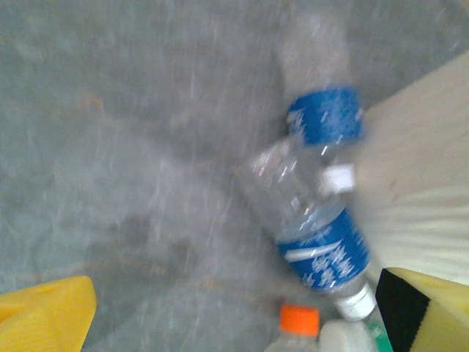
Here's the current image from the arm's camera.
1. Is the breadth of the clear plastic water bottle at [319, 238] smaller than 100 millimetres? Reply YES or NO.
YES
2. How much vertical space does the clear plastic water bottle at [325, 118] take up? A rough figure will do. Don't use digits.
sixty-three millimetres
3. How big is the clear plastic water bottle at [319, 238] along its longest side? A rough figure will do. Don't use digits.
one hundred sixty-one millimetres
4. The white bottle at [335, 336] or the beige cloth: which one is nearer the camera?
the beige cloth
